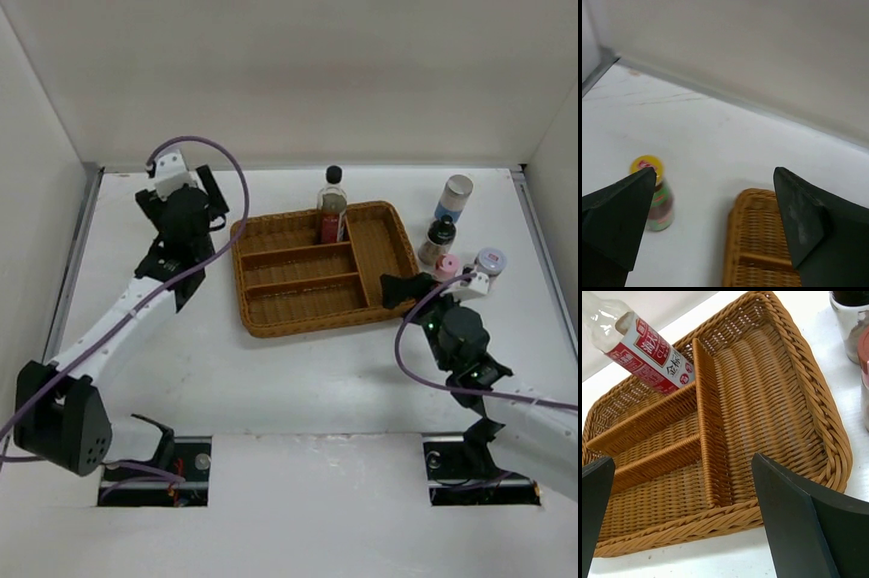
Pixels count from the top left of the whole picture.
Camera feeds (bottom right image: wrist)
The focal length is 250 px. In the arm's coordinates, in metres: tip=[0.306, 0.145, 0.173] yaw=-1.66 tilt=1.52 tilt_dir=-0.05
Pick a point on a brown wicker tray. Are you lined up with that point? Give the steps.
Brown wicker tray: pixel (740, 518)
Going straight down, the gripper lands at: (779, 515)
Error right in the image: about -0.014 m
Error up in the image: about -0.011 m
Image right, in the arm's axes = (cos(yaw), sin(yaw)) = (cos(-1.66), sin(-1.66)) = (-0.089, -0.996)
Image up, in the arm's axes = (-sin(yaw), cos(yaw)) = (0.996, -0.089)
Move = error right * image right + error up * image up = -0.014 * (-0.089, -0.996) + (-0.011) * (0.996, -0.089) = (-0.010, 0.015) m
Target = tip + move = (0.306, 0.145) + (-0.010, 0.015) = (0.296, 0.160) m
Distance to move = sqrt((-0.010)^2 + 0.015^2) = 0.018 m
Lined up (within 0.02 m)? 0.018 < 0.02, so yes
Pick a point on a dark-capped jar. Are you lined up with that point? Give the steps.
Dark-capped jar: pixel (854, 312)
Going straight down, the gripper lands at: (779, 515)
Error right in the image: about 0.125 m
Error up in the image: about 0.126 m
Image right, in the arm's axes = (cos(yaw), sin(yaw)) = (cos(-1.66), sin(-1.66)) = (-0.089, -0.996)
Image up, in the arm's axes = (-sin(yaw), cos(yaw)) = (0.996, -0.089)
Move = error right * image right + error up * image up = 0.125 * (-0.089, -0.996) + 0.126 * (0.996, -0.089) = (0.114, -0.136) m
Target = tip + move = (0.306, 0.145) + (0.114, -0.136) = (0.420, 0.009) m
Distance to move = sqrt(0.114^2 + (-0.136)^2) = 0.177 m
Lined up (within 0.02 m)? 0.177 >= 0.02, so no
